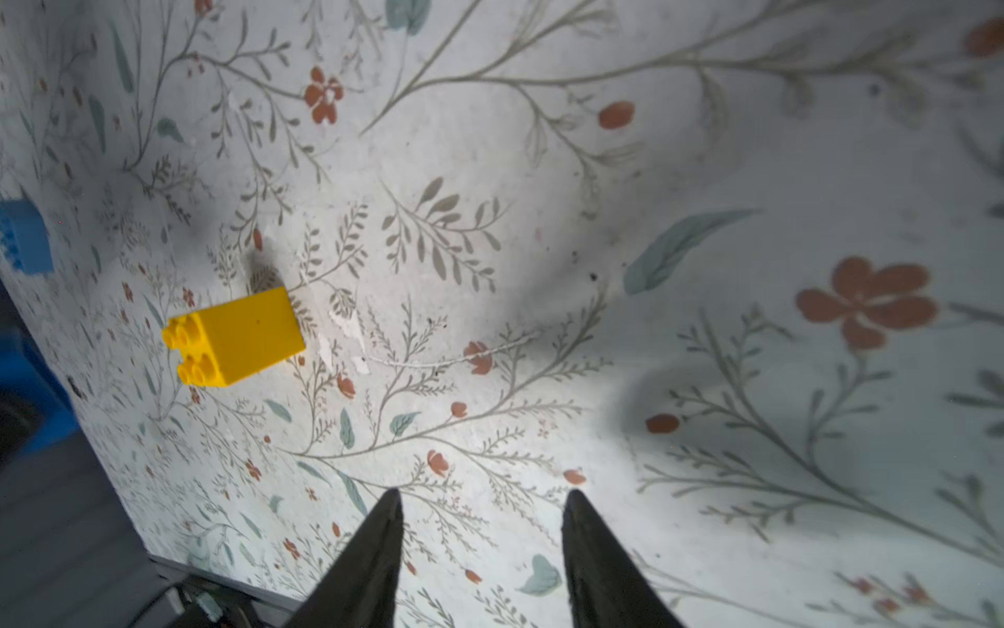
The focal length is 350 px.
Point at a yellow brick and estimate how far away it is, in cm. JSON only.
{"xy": [231, 338], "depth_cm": 15.2}
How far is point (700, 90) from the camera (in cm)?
7.6
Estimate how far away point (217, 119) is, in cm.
16.1
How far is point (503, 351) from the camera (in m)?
0.121
